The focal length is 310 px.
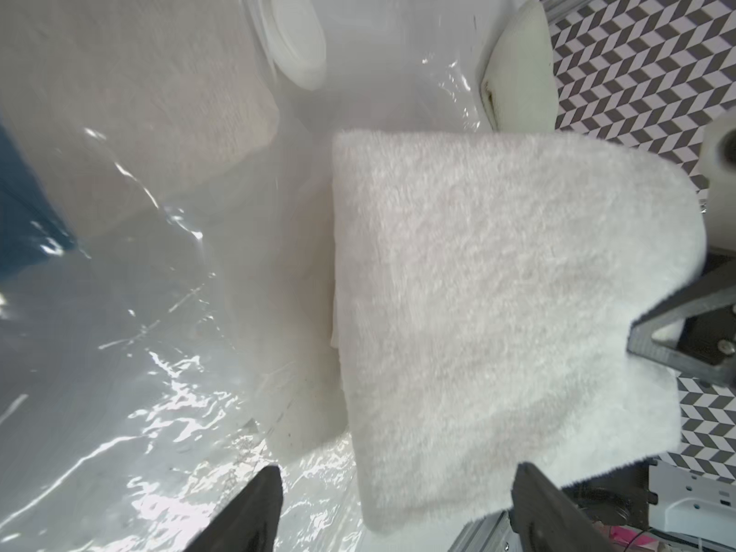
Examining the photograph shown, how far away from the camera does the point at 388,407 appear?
0.441 feet

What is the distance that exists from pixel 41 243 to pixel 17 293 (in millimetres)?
18

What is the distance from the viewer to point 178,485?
14.3cm

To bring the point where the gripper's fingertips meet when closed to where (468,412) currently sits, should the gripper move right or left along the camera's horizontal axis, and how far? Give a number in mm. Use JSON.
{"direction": "right", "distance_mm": 45}

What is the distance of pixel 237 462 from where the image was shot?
16.4 cm

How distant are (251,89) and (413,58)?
19.7cm

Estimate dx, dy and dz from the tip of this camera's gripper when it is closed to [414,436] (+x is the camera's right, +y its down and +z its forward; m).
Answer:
(0.019, 0.014, 0.043)

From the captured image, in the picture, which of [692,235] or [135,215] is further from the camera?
[692,235]

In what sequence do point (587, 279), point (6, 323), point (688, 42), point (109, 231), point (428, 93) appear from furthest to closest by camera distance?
point (688, 42)
point (428, 93)
point (587, 279)
point (109, 231)
point (6, 323)

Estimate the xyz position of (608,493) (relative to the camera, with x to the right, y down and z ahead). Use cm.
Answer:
(29.4, 25.0, 36.4)

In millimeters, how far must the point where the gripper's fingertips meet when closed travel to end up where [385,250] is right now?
75

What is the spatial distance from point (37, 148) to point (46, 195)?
1.6cm

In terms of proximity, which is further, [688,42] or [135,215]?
[688,42]

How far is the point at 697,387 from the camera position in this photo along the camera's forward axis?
49.1 cm

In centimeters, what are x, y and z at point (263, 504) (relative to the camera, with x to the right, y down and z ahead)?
(-2.6, 5.4, 7.7)

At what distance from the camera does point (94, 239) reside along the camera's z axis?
12.7cm

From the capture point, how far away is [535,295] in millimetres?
150

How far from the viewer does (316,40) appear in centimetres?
21.7

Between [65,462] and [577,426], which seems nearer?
[65,462]

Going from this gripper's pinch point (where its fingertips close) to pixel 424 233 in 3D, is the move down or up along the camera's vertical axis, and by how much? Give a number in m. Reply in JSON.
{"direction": "up", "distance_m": 0.071}

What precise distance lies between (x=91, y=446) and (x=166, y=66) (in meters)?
0.159

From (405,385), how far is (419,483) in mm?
42

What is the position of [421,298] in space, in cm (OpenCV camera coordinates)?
(2.4, 1.0, 13.7)

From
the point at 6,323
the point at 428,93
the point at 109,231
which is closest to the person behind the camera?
the point at 6,323

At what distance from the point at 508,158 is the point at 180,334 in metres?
0.174

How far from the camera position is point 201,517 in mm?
150

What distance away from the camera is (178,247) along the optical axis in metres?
0.149
